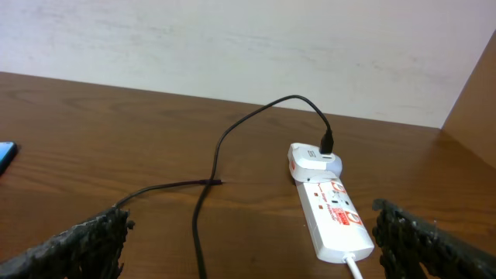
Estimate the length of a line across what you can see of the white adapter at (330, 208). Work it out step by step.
Actual size ≈ 6.3 cm
Edges: (305, 217), (351, 202)
Size in the image = √((351 − 305)² + (217 − 202)²) = 48 px
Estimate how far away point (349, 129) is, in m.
0.56
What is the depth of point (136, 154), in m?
0.38
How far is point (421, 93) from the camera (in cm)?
58.2
